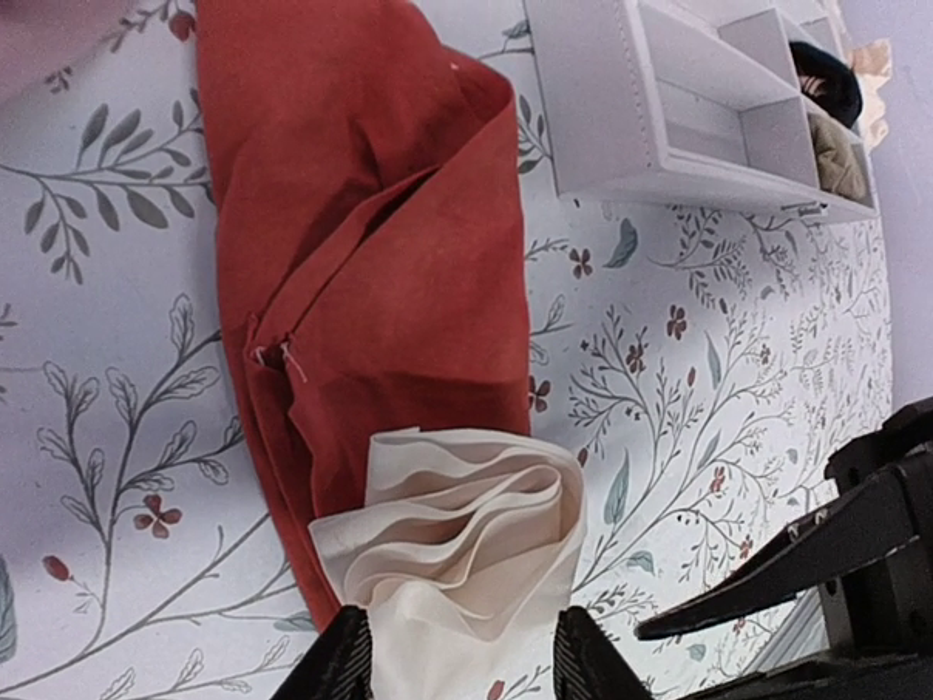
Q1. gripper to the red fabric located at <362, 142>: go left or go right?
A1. Left!

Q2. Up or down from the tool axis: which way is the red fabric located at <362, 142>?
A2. Up.

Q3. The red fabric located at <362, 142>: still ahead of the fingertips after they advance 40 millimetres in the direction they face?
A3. Yes.

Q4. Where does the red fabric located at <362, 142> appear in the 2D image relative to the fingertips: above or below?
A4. Above.

